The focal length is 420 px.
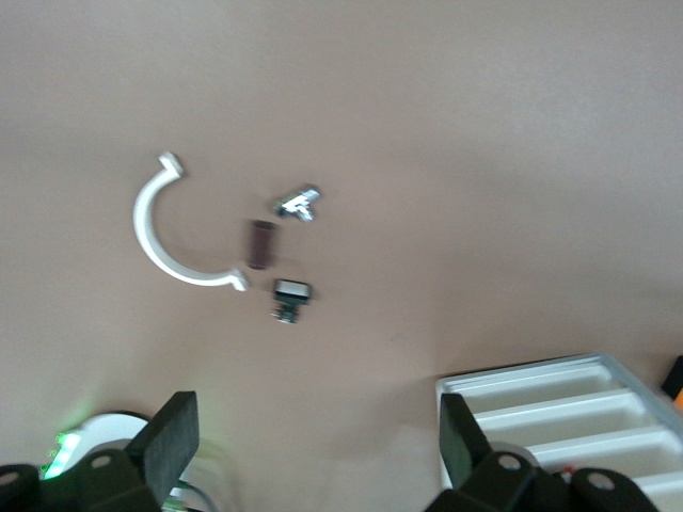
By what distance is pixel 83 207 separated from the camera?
0.53 m

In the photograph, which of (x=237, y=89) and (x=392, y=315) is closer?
(x=237, y=89)

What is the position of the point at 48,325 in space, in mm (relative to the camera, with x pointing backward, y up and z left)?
(-602, -96, 435)

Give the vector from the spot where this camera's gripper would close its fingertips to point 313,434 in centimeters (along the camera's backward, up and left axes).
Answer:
(-55.1, -24.0, 4.5)

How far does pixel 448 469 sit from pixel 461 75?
1.543 ft

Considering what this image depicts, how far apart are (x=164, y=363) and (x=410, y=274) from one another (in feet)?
1.32

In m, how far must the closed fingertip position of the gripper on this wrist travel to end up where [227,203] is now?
0.42

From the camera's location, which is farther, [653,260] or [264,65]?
[653,260]

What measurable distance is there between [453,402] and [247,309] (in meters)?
0.50

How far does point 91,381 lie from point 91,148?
0.37m

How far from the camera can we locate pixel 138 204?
51.8cm

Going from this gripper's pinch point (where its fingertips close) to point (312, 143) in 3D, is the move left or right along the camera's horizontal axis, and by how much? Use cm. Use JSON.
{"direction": "left", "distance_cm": 3.0}

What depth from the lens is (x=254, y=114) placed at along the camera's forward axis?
0.50 metres

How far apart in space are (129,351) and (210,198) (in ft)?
0.93

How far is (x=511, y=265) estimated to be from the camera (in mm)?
601

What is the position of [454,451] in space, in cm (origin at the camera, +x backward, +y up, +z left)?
(-13.4, -6.2, -3.6)

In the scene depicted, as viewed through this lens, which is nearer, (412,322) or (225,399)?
(412,322)

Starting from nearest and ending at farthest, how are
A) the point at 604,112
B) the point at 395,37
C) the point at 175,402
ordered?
1. the point at 175,402
2. the point at 395,37
3. the point at 604,112

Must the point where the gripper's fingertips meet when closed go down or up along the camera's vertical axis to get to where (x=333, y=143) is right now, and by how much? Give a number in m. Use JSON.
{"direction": "up", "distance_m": 0.209}

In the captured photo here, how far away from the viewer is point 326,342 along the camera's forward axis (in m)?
0.64

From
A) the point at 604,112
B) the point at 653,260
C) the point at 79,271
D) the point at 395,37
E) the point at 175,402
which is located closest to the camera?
the point at 175,402

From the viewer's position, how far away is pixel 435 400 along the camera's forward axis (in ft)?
2.30

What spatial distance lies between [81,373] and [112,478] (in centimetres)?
65.9

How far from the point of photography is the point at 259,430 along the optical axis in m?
0.71

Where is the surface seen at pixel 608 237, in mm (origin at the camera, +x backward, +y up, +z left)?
(-592, 34, -381)

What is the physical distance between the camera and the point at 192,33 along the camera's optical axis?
45.9cm

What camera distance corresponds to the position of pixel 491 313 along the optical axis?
63.4 centimetres
